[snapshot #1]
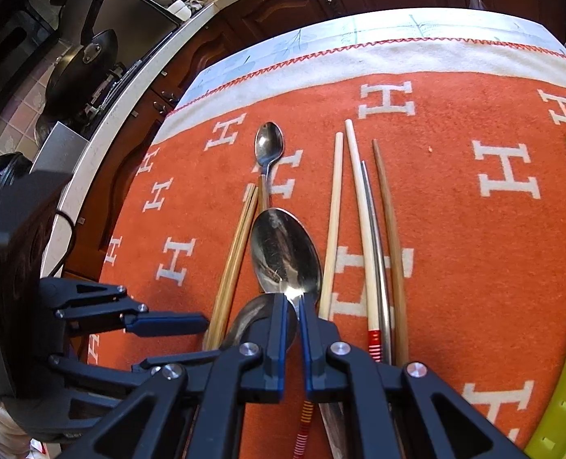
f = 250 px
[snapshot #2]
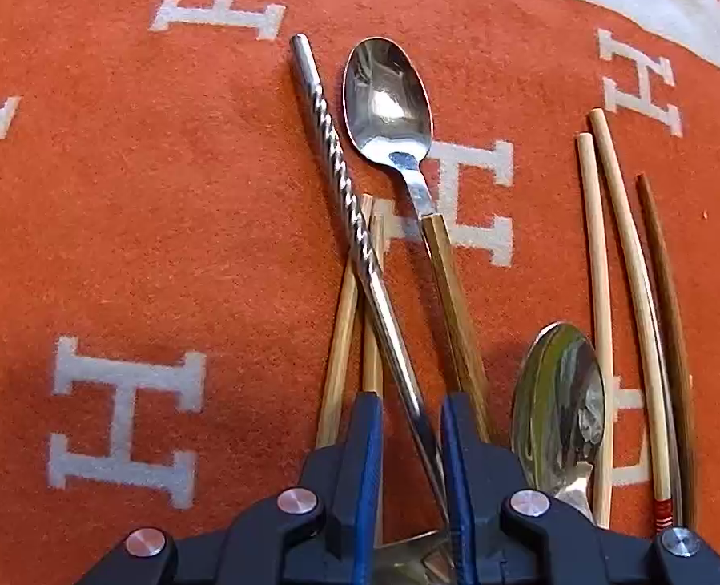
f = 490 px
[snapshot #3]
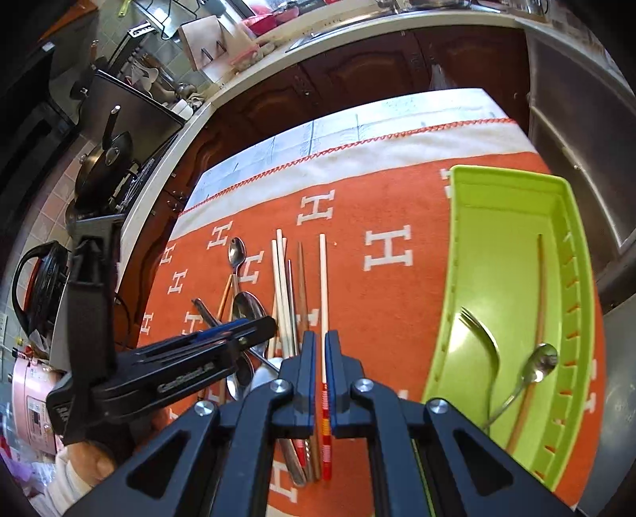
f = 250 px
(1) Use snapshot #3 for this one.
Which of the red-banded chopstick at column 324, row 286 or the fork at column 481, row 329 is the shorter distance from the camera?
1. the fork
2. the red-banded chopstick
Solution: 1
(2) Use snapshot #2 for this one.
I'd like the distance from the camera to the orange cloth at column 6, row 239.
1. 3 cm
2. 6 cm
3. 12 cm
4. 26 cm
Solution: 3
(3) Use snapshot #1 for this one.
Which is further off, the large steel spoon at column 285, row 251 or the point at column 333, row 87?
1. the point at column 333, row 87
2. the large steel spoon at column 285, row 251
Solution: 1
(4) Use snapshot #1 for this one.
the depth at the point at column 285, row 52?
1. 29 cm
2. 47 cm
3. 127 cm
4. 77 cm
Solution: 1
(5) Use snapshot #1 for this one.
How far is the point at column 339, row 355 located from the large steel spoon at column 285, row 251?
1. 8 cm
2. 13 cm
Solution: 1
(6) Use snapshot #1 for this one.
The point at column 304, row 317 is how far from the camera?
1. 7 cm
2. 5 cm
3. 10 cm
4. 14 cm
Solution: 3
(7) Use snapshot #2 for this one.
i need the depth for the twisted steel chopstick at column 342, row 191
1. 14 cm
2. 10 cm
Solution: 1
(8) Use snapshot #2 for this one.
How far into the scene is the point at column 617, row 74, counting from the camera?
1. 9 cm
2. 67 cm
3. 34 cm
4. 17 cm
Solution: 4
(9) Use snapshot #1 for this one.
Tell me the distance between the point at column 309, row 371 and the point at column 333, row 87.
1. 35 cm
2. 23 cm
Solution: 2
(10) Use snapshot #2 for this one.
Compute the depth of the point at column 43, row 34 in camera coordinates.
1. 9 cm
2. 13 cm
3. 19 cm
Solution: 2
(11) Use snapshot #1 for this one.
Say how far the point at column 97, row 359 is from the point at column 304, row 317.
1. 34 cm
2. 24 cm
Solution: 1
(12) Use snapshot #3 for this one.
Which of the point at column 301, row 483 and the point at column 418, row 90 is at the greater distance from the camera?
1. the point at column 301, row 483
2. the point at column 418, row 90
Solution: 2
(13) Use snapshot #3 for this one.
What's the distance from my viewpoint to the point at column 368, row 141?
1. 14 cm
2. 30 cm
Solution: 2
